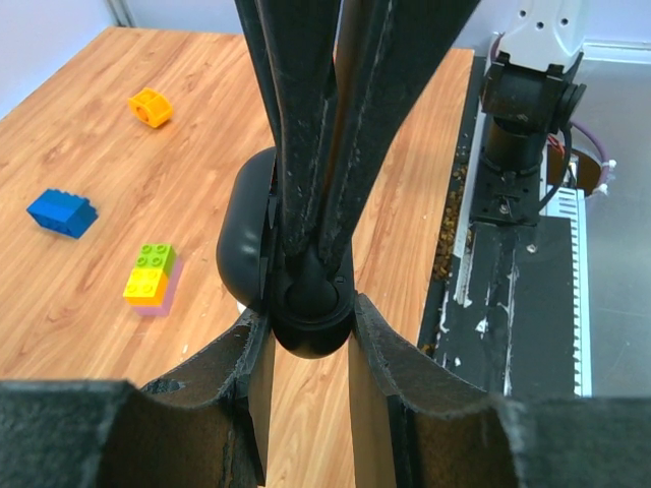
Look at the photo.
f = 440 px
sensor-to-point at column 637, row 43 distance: 66 centimeters.
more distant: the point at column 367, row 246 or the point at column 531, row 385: The point at column 367, row 246.
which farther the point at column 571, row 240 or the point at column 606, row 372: The point at column 571, row 240.
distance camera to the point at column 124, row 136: 63 centimeters.
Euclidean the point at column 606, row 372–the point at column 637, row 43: 55 centimeters.
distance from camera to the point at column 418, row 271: 45 centimeters.
